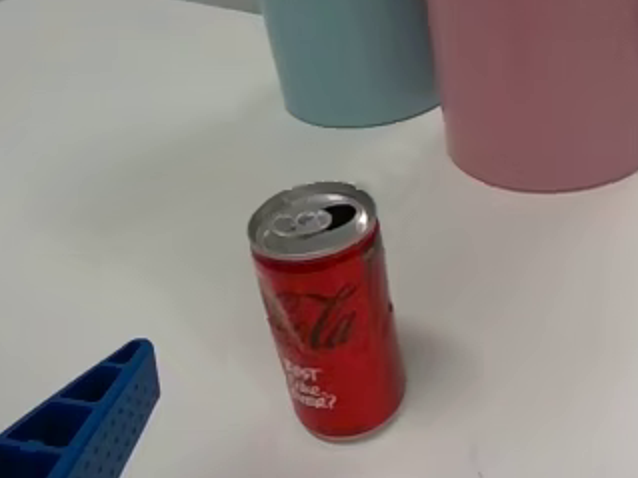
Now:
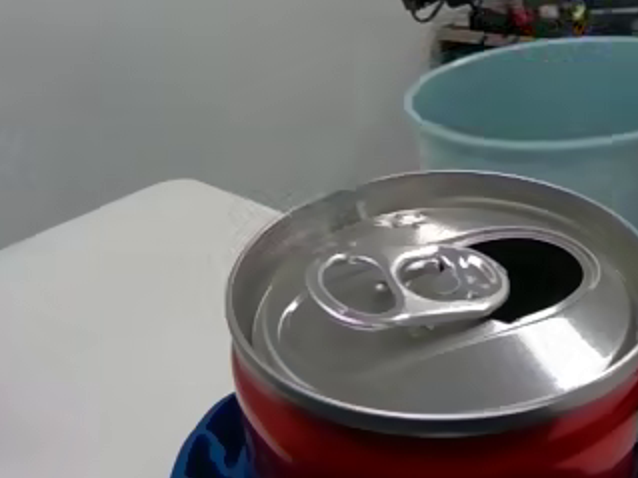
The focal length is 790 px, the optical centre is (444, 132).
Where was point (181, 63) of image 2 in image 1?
out of view
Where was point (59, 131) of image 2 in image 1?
out of view
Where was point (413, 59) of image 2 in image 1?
out of view
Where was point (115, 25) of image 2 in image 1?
out of view
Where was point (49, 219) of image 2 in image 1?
out of view
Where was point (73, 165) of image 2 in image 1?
out of view
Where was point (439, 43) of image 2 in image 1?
out of view
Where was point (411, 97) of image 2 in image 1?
out of view
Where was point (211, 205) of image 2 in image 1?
out of view
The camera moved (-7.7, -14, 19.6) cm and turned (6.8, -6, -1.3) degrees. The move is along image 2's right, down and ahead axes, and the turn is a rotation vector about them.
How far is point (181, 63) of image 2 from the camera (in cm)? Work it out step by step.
Match in image 1: out of view, so can't triangulate
Depth by eye ≈ 147.6 cm
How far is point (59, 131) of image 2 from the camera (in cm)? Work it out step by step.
Match in image 1: out of view, so can't triangulate
Depth by eye ≈ 132.5 cm
